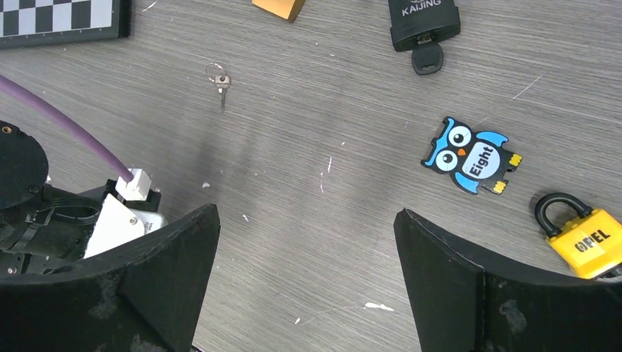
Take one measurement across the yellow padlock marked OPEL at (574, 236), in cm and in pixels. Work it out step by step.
True size ≈ 4.5 cm
Edges: (557, 252), (604, 211)
Size in pixels = √((604 − 557)² + (252 − 211)²) = 62 px
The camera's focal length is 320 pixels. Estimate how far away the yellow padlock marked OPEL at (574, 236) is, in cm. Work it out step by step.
Distance = focal length × true size ÷ size in pixels = 320 × 4.5 ÷ 62 = 23.2 cm
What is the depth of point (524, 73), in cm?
27.0
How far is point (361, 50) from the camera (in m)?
0.31
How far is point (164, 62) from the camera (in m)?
0.39
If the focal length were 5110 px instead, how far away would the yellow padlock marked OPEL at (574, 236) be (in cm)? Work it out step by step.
Distance = focal length × true size ÷ size in pixels = 5110 × 4.5 ÷ 62 = 370.9 cm
